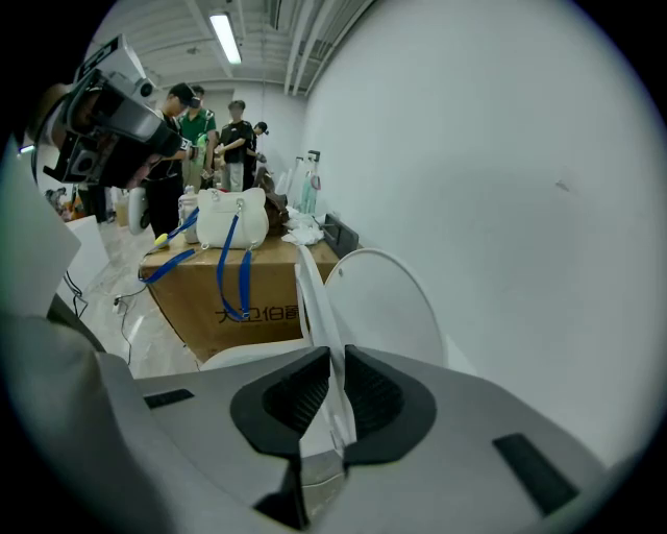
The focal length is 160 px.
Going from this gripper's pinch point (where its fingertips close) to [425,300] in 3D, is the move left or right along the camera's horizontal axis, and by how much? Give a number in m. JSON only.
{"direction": "right", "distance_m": 0.112}

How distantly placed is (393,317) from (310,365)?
0.166 m

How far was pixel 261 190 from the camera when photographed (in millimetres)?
514

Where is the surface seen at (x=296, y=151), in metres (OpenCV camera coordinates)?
(-0.911, -2.719, 3.158)

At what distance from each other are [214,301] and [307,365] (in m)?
0.584

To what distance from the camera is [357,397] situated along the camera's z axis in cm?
8.7

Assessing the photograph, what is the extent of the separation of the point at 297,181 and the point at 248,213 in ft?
2.987

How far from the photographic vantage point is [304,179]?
81.2 centimetres

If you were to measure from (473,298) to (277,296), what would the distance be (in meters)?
0.597

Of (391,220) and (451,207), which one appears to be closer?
(451,207)

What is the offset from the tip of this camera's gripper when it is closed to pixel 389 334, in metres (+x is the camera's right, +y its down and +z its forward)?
(0.087, 0.046, 0.114)

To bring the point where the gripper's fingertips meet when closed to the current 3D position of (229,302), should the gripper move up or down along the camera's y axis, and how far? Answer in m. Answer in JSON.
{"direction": "down", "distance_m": 0.072}

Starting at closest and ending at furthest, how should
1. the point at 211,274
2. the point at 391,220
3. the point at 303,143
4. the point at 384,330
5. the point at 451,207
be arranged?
1. the point at 384,330
2. the point at 451,207
3. the point at 211,274
4. the point at 391,220
5. the point at 303,143

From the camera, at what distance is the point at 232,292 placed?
0.479 meters

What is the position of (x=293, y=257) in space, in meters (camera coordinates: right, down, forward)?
(-0.148, -0.039, 0.543)

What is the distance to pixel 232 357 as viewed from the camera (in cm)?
43.9

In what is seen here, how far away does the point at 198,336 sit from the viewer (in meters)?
0.552

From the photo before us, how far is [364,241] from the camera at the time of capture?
732mm

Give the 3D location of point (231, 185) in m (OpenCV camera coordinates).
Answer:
(-1.727, -1.386, 2.189)

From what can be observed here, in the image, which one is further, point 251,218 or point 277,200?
point 277,200

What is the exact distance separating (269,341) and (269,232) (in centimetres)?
51.8

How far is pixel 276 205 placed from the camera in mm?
613

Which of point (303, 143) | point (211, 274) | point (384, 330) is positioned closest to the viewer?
point (384, 330)

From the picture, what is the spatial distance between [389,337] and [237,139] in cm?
306.4

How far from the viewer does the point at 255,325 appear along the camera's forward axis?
0.613 m

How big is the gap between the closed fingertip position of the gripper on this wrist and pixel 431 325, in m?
0.133

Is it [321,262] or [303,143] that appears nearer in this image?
[321,262]
